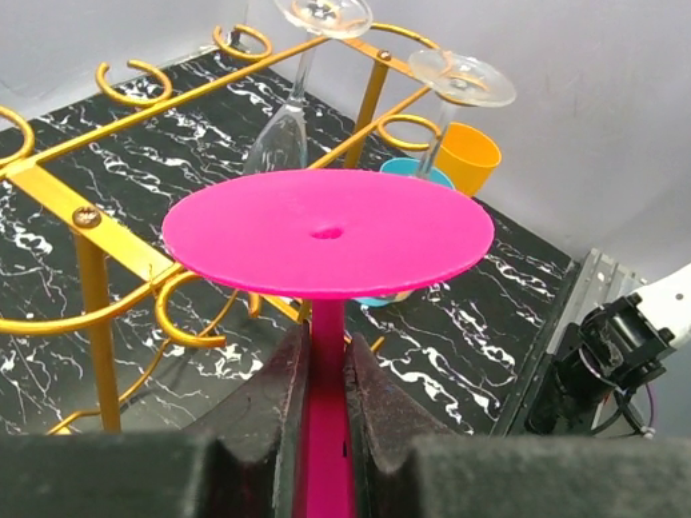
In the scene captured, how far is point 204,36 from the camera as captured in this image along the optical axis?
0.925 meters

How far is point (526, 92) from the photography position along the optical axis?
77.1cm

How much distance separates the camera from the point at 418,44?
0.821 m

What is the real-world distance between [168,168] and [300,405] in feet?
2.159

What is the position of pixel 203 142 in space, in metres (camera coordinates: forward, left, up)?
(0.755, 0.205, 0.168)

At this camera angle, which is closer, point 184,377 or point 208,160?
point 184,377

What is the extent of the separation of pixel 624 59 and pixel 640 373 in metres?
0.404

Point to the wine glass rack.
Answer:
(83, 219)

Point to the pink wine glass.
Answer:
(327, 232)

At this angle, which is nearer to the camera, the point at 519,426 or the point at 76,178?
the point at 519,426

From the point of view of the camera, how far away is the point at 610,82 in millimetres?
705

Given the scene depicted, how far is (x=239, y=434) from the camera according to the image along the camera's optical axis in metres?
0.077

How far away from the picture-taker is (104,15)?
727 mm

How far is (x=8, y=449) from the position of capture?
33 millimetres

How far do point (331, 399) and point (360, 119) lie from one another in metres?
0.281

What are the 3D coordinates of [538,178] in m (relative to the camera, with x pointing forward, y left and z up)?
(0.830, -0.302, 0.126)

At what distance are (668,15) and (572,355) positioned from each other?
16.57 inches

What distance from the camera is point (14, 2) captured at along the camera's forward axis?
61.3cm

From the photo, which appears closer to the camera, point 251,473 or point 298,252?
point 251,473
